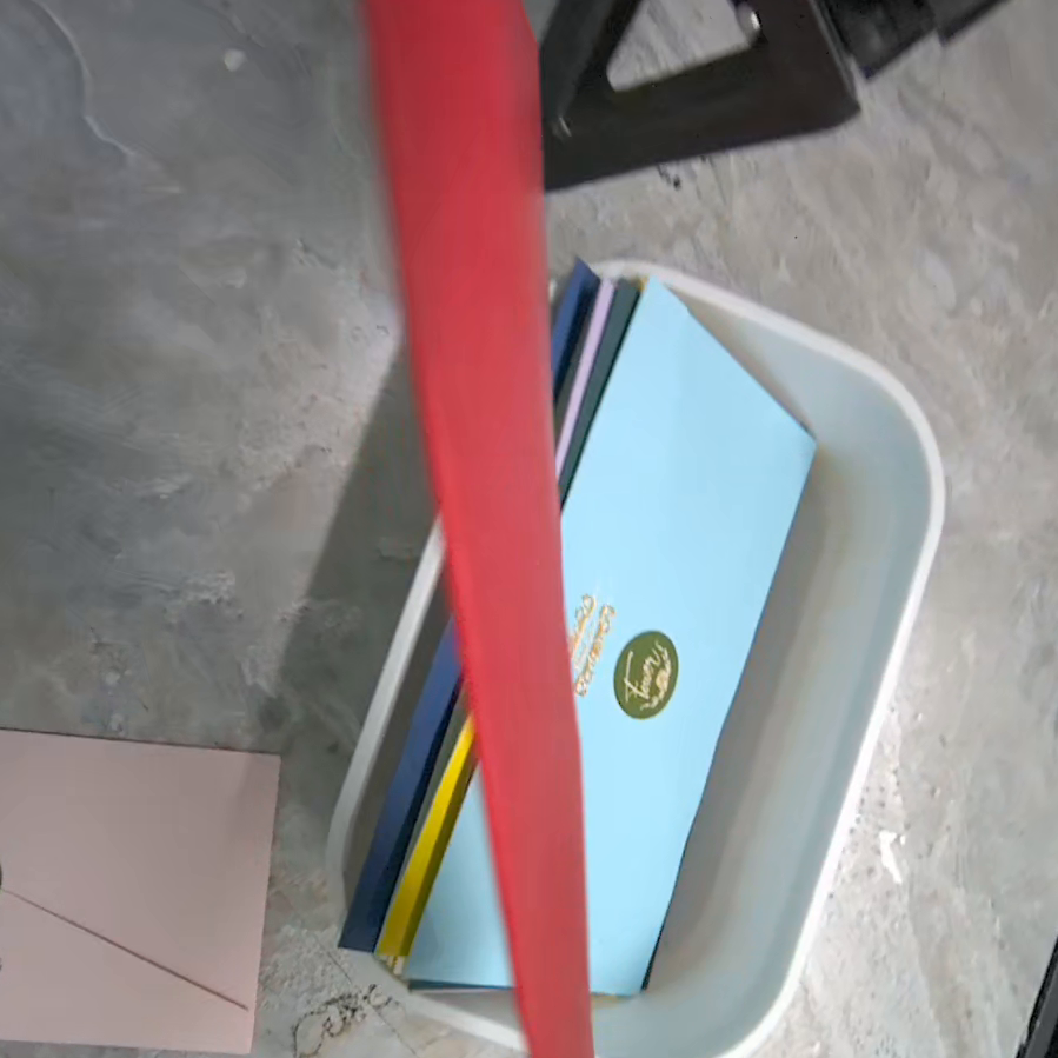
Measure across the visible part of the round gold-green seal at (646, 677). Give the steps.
Real span ≈ 2.9 cm
Endpoints: (646, 632), (646, 718)
Span in the image = 718 - 632 = 86 px
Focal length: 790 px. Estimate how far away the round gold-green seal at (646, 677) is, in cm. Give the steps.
Distance = focal length · real span / span in the image = 790 · 2.9 / 86 = 26.6 cm
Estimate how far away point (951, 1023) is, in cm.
34.0
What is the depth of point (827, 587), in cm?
32.1
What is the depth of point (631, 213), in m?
0.332
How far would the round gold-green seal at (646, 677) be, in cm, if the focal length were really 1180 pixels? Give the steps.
Distance = focal length · real span / span in the image = 1180 · 2.9 / 86 = 39.8 cm
